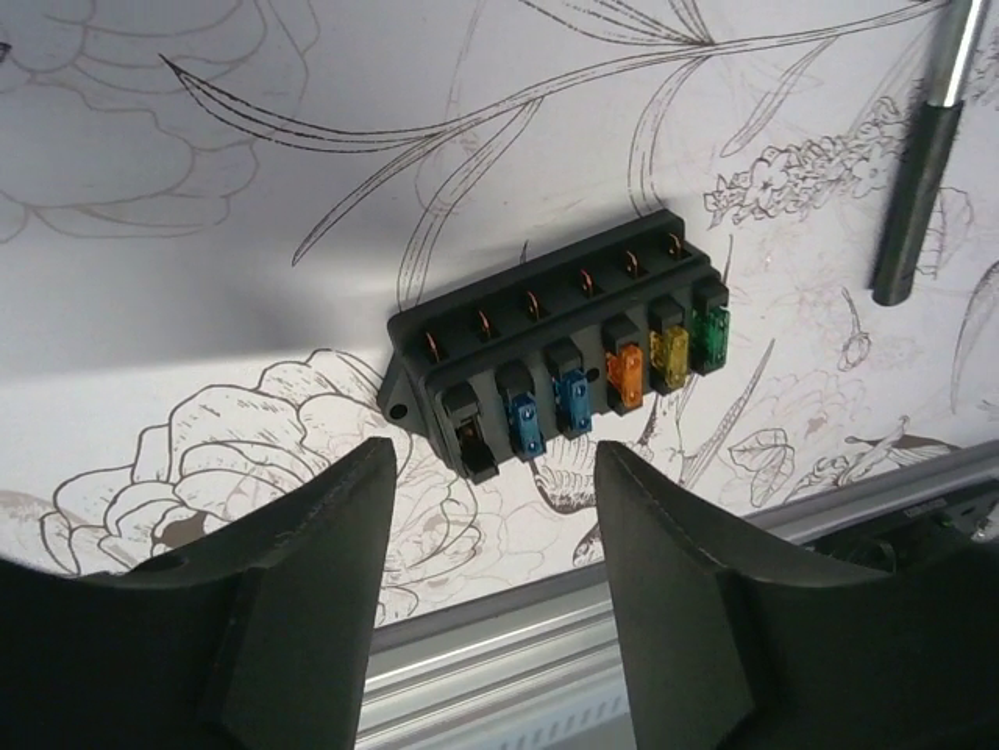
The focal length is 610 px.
1. Identify whether the fuse box at 564,352 is left or right of the gripper in the image. Reply in plain English.
I'd say right.
2. How far forward, along the gripper's axis, is the fuse box at 564,352 from the tips of the jaws? [cm] Reply in plain English.
2.7 cm along the approach axis.
